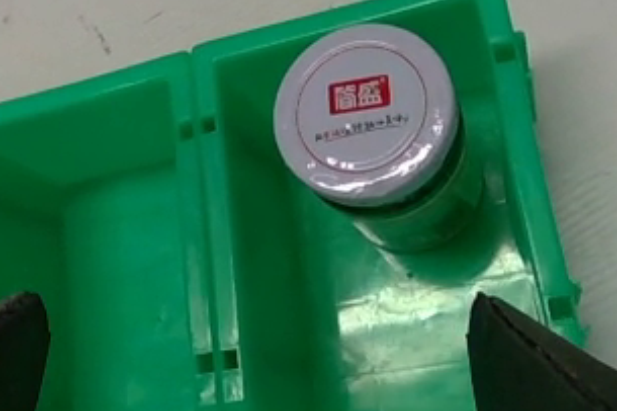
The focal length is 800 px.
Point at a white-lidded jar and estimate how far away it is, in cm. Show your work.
Pixel: (373, 138)
Opposite edges: (293, 170), (459, 114)
Size in pixels = sqrt((459 - 293)^2 + (170 - 114)^2) = 175 px
Actual size ≈ 5.7 cm
Distance from the camera = focal length * actual size / size in pixels = 800 * 5.7 / 175 = 26.1 cm
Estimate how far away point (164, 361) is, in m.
0.367
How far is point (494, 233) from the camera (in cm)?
33.1
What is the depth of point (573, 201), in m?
0.327
